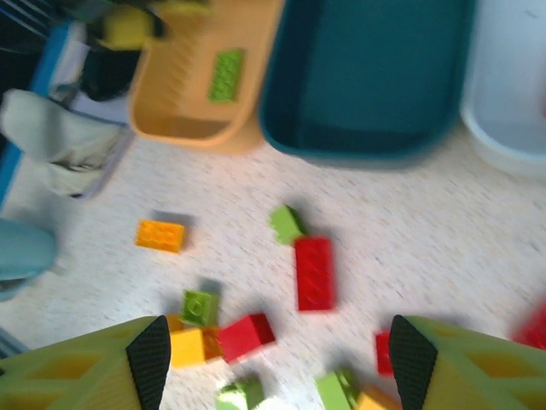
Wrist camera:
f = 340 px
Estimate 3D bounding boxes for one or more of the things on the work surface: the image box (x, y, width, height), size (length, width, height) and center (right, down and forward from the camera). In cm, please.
1. red toy block: [218, 313, 58, 51]; [4.3, 2.9, 3.2]; [-2.2, 12.1, 30.7] cm

